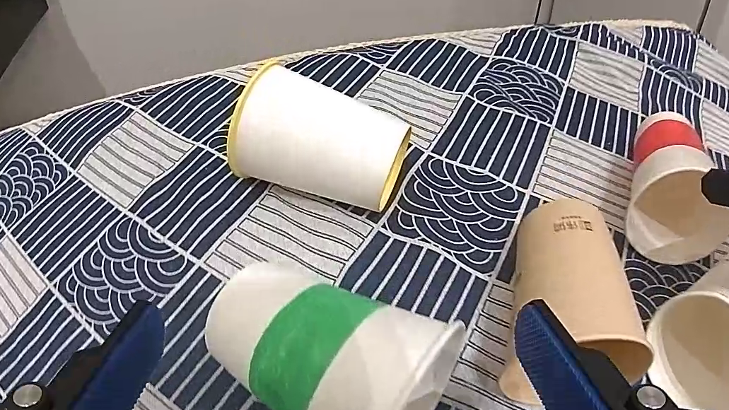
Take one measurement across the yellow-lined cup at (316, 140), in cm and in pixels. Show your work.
Real size ≈ 6.1 cm
Endpoints: (298, 192), (335, 90)
Size in pixels = √((335 − 298)² + (192 − 90)²) = 109 px
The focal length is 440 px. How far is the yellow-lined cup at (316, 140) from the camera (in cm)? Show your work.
Distance = focal length × real size ÷ size in pixels = 440 × 6.1 ÷ 109 = 24.6 cm
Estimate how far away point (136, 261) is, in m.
0.242
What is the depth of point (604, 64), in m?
0.353
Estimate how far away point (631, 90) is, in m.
0.338
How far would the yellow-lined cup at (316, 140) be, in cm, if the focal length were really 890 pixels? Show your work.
Distance = focal length × real size ÷ size in pixels = 890 × 6.1 ÷ 109 = 49.8 cm
